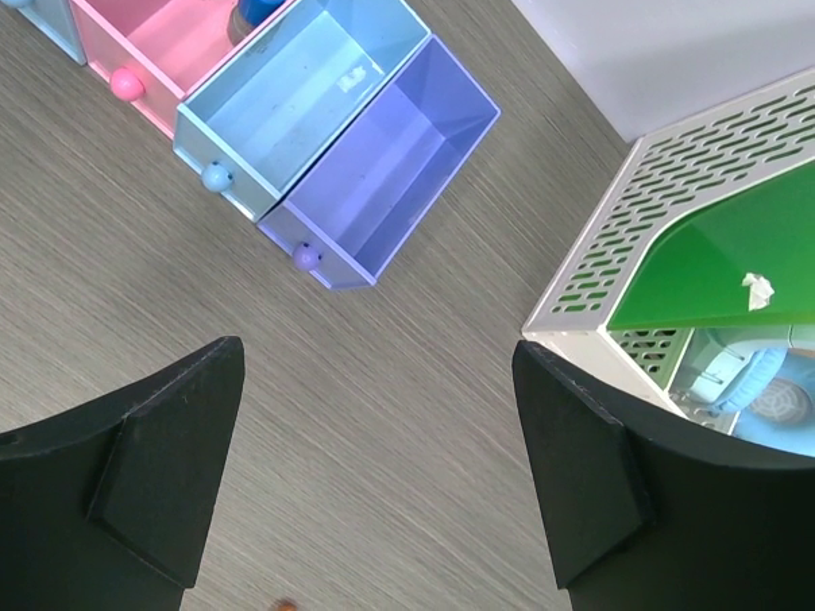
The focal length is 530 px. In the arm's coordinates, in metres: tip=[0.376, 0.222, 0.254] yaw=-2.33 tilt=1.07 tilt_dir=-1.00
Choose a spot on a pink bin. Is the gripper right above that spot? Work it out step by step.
Pink bin: pixel (154, 20)
Spot straight below the gripper: (242, 356)
Offset right in the image ≈ -0.072 m
Offset up in the image ≈ 0.223 m
Image right, in the arm's axes = (cos(yaw), sin(yaw)) = (cos(-2.33), sin(-2.33)) = (-0.688, -0.725)
Image up, in the arm's axes = (-sin(yaw), cos(yaw)) = (0.725, -0.688)
Move = offset right × image right + offset up × image up = -0.072 × (-0.688, -0.725) + 0.223 × (0.725, -0.688) = (0.211, -0.101) m
New position = tip + move = (0.376, 0.222) + (0.211, -0.101) = (0.587, 0.121) m
Distance to move = √(0.211² + (-0.101)²) = 0.234 m
Lined up (within 0.02 m)? 0.234 ≥ 0.02, so no
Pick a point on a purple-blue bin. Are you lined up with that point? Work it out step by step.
Purple-blue bin: pixel (348, 216)
Spot straight below the gripper: (242, 356)
Offset right in the image ≈ 0.072 m
Offset up in the image ≈ 0.106 m
Image right, in the arm's axes = (cos(yaw), sin(yaw)) = (cos(-2.33), sin(-2.33)) = (-0.688, -0.725)
Image up, in the arm's axes = (-sin(yaw), cos(yaw)) = (0.725, -0.688)
Move = offset right × image right + offset up × image up = 0.072 × (-0.688, -0.725) + 0.106 × (0.725, -0.688) = (0.027, -0.125) m
New position = tip + move = (0.376, 0.222) + (0.027, -0.125) = (0.403, 0.097) m
Distance to move = √(0.027² + (-0.125)²) = 0.128 m
Lined up (within 0.02 m)? 0.128 ≥ 0.02, so no
